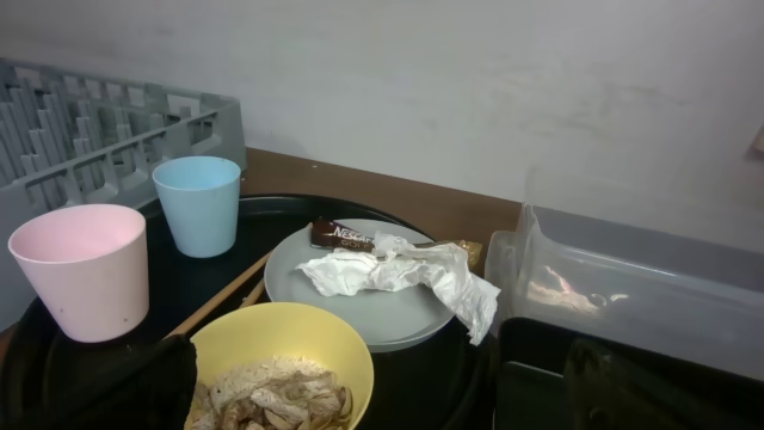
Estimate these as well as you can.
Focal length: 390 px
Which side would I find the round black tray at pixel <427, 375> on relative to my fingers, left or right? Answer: right
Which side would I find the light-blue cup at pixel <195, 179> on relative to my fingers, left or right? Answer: left
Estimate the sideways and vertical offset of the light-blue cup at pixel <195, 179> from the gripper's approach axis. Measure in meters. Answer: 0.191 meters left, 0.062 meters down
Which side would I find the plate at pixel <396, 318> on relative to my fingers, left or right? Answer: right
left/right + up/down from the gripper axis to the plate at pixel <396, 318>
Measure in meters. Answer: 0.015 meters right, 0.157 meters down
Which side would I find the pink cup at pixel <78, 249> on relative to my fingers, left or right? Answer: left
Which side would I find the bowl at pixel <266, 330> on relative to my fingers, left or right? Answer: left
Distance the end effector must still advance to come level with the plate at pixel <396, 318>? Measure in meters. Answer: 0.204 meters
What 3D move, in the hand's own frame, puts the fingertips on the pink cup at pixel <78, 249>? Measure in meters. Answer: 0.230 meters left, 0.075 meters down, 0.182 meters forward
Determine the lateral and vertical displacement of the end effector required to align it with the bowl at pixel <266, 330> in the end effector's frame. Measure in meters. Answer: 0.081 meters left, 0.119 meters down
